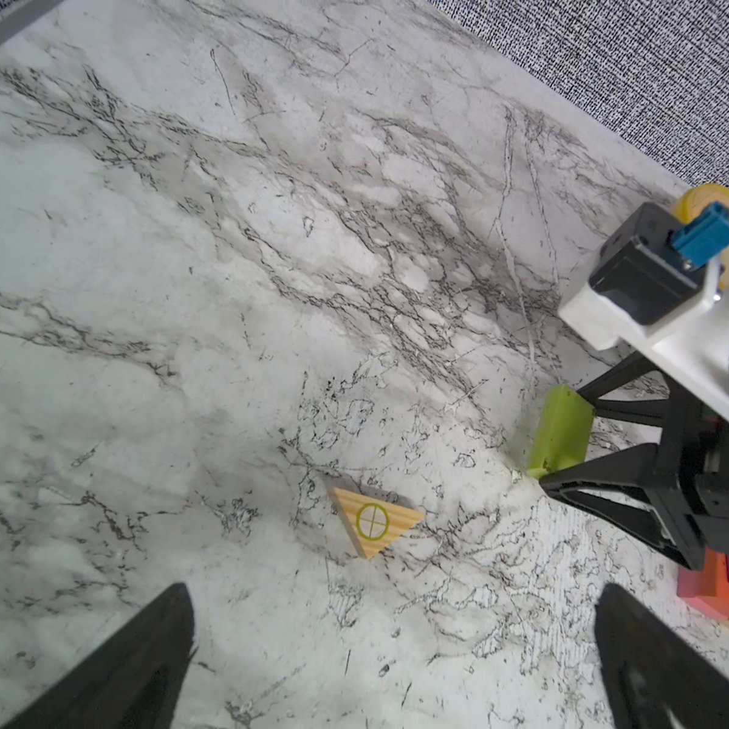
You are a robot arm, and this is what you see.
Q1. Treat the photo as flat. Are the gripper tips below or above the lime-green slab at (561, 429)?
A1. Below

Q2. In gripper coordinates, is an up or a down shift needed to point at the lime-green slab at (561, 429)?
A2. Down

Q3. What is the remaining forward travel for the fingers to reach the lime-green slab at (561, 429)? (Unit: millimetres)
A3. Roughly 150 mm

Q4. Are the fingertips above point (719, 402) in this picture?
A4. No

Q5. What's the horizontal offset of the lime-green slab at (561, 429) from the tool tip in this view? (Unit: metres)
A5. Right 0.108 m

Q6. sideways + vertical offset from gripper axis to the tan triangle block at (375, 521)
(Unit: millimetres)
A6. Left 7 mm / down 77 mm

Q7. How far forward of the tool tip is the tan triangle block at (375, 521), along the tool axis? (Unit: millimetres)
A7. Roughly 102 mm

